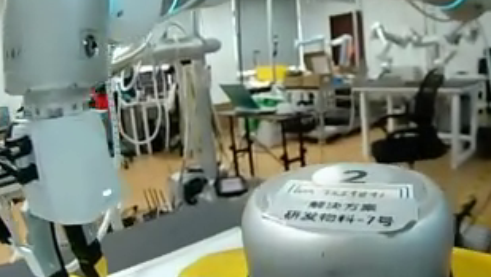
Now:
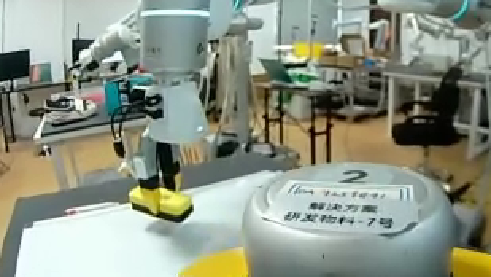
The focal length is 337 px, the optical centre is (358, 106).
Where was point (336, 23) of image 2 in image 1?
[297, 42]
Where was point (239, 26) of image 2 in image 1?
[194, 49]
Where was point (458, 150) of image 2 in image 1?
[444, 161]
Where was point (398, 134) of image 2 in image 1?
[377, 151]
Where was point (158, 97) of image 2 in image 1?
[24, 143]
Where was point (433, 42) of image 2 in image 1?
[400, 52]
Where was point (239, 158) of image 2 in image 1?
[199, 209]
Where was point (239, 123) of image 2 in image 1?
[204, 157]
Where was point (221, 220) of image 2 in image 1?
out of view
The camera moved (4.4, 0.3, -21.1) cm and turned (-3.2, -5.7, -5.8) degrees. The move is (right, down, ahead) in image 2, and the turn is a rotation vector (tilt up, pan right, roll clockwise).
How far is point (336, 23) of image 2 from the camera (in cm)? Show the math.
Match in image 1: (297, 42)
Lens distortion: small
Corrected for the turn = (297, 42) rotated by (3.2, 5.7, 5.8) degrees = (338, 19)
Shift in y = 19 − 23 = -4 px, too small to triangulate
Estimated depth ≈ 503.1 cm
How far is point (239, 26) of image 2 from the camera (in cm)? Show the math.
Match in image 1: (194, 49)
Lens distortion: too large to triangulate
Estimated depth ≈ 199.7 cm
